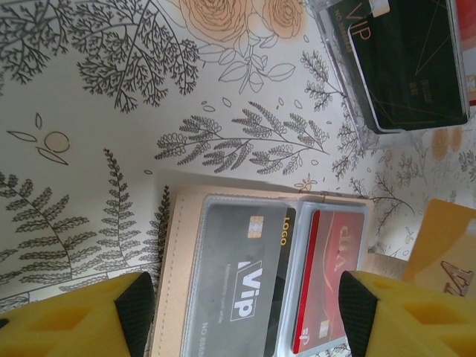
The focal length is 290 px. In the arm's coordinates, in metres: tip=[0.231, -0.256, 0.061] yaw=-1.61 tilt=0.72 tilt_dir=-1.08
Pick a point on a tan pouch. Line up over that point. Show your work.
Tan pouch: pixel (179, 253)
Going straight down, the gripper lands at: (184, 247)
Gap right in the image ≈ -0.003 m
Gap up in the image ≈ -0.002 m
Image right, in the arm's axes = (cos(yaw), sin(yaw)) = (cos(-1.61), sin(-1.61)) = (-0.039, -0.999)
Image up, in the arm's axes = (-sin(yaw), cos(yaw)) = (0.999, -0.039)
Move = gap right · image right + gap up · image up = -0.003 · (-0.039, -0.999) + (-0.002) · (0.999, -0.039) = (-0.002, 0.003) m
Target = tip + move = (0.231, -0.256) + (-0.002, 0.003) = (0.229, -0.253) m
Length of the move = √((-0.002)² + 0.003²) = 0.004 m
Lined up already (within 0.02 m)? 0.004 < 0.02, so yes
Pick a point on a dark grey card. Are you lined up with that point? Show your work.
Dark grey card: pixel (238, 282)
Going straight down, the gripper lands at: (184, 247)
Gap right in the image ≈ 0.023 m
Gap up in the image ≈ -0.021 m
Image right, in the arm's axes = (cos(yaw), sin(yaw)) = (cos(-1.61), sin(-1.61)) = (-0.039, -0.999)
Image up, in the arm's axes = (-sin(yaw), cos(yaw)) = (0.999, -0.039)
Move = gap right · image right + gap up · image up = 0.023 · (-0.039, -0.999) + (-0.021) · (0.999, -0.039) = (-0.022, -0.022) m
Target = tip + move = (0.231, -0.256) + (-0.022, -0.022) = (0.209, -0.278) m
Length of the move = √((-0.022)² + (-0.022)²) = 0.031 m
Lined up (within 0.02 m)? 0.031 ≥ 0.02, so no
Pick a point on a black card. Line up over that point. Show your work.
Black card: pixel (409, 67)
Going straight down, the gripper lands at: (184, 247)
Gap right in the image ≈ 0.120 m
Gap up in the image ≈ 0.087 m
Image right, in the arm's axes = (cos(yaw), sin(yaw)) = (cos(-1.61), sin(-1.61)) = (-0.039, -0.999)
Image up, in the arm's axes = (-sin(yaw), cos(yaw)) = (0.999, -0.039)
Move = gap right · image right + gap up · image up = 0.120 · (-0.039, -0.999) + 0.087 · (0.999, -0.039) = (0.082, -0.123) m
Target = tip + move = (0.231, -0.256) + (0.082, -0.123) = (0.313, -0.379) m
Length of the move = √(0.082² + (-0.123)²) = 0.148 m
Lined up already (within 0.02 m)? 0.148 ≥ 0.02, so no
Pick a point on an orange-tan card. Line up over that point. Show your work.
Orange-tan card: pixel (446, 238)
Going straight down, the gripper lands at: (184, 247)
Gap right in the image ≈ 0.148 m
Gap up in the image ≈ -0.013 m, after correcting for the viewing angle (in raw pixels, the point is above the landing spot)
Image right, in the arm's axes = (cos(yaw), sin(yaw)) = (cos(-1.61), sin(-1.61)) = (-0.039, -0.999)
Image up, in the arm's axes = (-sin(yaw), cos(yaw)) = (0.999, -0.039)
Move = gap right · image right + gap up · image up = 0.148 · (-0.039, -0.999) + (-0.013) · (0.999, -0.039) = (-0.019, -0.147) m
Target = tip + move = (0.231, -0.256) + (-0.019, -0.147) = (0.212, -0.403) m
Length of the move = √((-0.019)² + (-0.147)²) = 0.148 m
Lined up already (within 0.02 m)? 0.148 ≥ 0.02, so no
